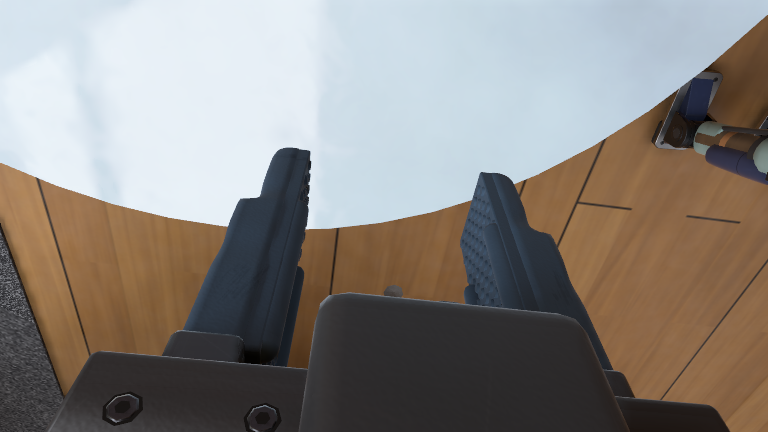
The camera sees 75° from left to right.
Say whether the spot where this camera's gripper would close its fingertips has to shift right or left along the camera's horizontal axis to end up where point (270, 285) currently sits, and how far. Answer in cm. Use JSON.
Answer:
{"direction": "left", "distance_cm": 2.5}

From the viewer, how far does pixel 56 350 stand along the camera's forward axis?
138.9cm

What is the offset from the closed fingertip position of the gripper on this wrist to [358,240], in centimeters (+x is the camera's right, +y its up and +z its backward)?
(-6.2, -6.3, -100.9)

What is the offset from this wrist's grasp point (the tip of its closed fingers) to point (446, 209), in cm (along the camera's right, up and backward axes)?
(13.8, 0.9, -95.9)

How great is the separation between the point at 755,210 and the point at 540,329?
134.4 centimetres

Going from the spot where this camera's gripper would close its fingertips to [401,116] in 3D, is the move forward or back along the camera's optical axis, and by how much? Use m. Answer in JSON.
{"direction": "forward", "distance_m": 0.272}

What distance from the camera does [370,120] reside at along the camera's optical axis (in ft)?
1.420

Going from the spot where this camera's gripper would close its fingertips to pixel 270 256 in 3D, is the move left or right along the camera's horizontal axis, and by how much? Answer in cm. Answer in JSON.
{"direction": "left", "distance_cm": 2.6}

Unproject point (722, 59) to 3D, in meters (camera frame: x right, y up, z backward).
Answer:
(0.629, 0.291, -0.924)

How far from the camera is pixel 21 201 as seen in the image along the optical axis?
1.102 meters

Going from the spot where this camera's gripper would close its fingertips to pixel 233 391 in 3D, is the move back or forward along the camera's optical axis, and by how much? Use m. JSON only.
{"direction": "back", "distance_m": 0.090}

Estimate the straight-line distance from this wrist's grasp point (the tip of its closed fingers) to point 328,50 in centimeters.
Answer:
27.5

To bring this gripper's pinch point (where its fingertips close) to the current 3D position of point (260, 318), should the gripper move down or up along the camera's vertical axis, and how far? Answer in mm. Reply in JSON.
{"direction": "down", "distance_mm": 25}

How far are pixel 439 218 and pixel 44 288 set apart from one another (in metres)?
1.005

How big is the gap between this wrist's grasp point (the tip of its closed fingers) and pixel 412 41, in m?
0.271

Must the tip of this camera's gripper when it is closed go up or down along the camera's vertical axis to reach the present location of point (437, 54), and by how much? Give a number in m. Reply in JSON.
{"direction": "up", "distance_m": 0.124}

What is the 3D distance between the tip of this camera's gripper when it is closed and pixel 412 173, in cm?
30.8

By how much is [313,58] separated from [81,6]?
17.8 centimetres

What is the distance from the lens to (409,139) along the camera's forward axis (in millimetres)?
443

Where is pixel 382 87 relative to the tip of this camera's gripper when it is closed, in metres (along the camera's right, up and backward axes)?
(-0.003, 0.102, -0.258)
